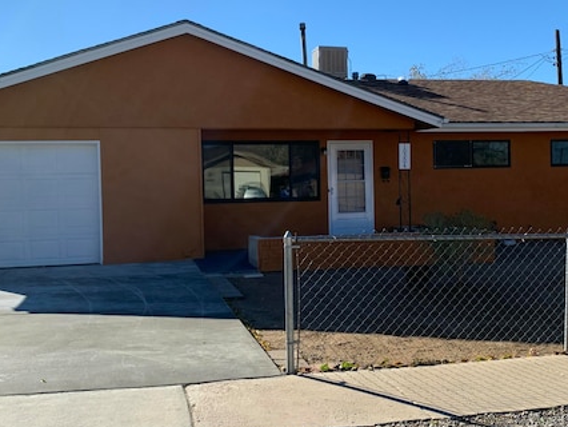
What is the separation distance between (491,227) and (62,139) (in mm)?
7930

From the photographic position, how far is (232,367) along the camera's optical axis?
6.15m

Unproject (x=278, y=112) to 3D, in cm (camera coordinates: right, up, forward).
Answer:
(-12, 202, 1357)

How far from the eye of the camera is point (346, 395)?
5358mm

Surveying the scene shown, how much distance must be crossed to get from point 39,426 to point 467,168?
13.0 metres

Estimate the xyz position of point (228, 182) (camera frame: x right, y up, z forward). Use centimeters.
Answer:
(-119, 68, 1470)

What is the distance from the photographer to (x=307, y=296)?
10.1 m

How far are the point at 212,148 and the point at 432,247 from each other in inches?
234

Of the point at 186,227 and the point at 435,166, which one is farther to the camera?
the point at 435,166

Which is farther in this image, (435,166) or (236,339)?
(435,166)

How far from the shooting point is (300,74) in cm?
1353

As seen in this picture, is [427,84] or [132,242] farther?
[427,84]

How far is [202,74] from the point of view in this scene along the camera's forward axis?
13160 mm

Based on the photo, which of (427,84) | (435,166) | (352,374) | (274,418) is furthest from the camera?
(427,84)

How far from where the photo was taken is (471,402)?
5.16 metres

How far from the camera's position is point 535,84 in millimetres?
20844

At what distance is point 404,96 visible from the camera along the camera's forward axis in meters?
17.2

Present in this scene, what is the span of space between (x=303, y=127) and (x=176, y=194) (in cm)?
288

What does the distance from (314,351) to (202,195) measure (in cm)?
695

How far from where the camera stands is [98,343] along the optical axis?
275 inches

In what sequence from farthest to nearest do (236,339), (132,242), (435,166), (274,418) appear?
(435,166)
(132,242)
(236,339)
(274,418)

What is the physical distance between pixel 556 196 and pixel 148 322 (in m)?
11.9

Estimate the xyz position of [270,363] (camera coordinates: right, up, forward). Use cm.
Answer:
(-13, -138, 629)
